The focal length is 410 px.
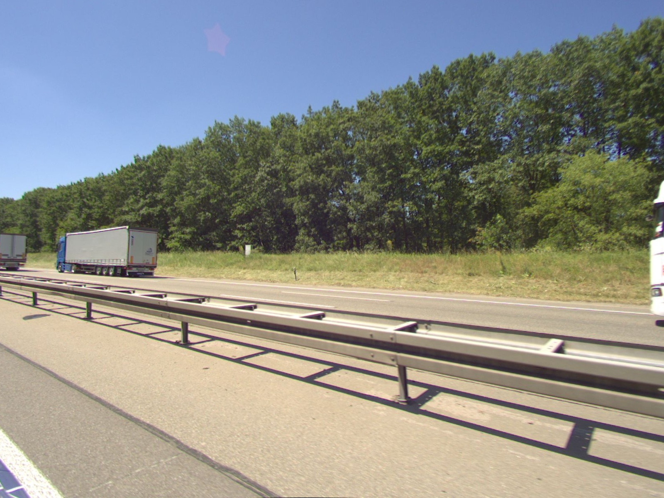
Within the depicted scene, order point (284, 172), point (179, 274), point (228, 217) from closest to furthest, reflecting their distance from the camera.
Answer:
point (179, 274)
point (284, 172)
point (228, 217)

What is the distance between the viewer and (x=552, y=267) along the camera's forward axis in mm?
22717

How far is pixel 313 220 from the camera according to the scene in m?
47.3

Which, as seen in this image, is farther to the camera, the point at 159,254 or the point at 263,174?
the point at 263,174

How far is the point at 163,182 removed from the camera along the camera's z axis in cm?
6603

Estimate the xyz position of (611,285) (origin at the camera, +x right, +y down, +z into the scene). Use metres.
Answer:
(13.02, 1.66, 20.14)

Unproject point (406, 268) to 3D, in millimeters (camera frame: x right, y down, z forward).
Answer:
(4880, 1246, 27718)

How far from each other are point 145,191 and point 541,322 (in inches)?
2832

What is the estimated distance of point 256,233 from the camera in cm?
5981

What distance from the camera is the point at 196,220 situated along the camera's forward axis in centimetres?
6753

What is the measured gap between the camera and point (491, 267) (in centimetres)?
2446

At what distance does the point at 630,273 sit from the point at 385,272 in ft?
42.6

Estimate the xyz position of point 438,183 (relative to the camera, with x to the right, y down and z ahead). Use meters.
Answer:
(10.02, -6.07, 39.79)

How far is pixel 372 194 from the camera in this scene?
43474 millimetres

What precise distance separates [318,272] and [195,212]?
140ft

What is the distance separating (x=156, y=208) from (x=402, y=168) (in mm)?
45938

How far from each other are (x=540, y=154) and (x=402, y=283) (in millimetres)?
16902

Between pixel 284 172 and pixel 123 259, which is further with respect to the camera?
pixel 284 172

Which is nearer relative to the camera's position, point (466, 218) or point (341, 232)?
point (466, 218)

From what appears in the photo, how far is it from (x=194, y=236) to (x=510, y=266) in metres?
55.9

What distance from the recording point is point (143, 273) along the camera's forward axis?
3139 centimetres

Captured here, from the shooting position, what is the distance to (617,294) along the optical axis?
1949 cm

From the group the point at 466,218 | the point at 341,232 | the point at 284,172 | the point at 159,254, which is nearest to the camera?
the point at 159,254
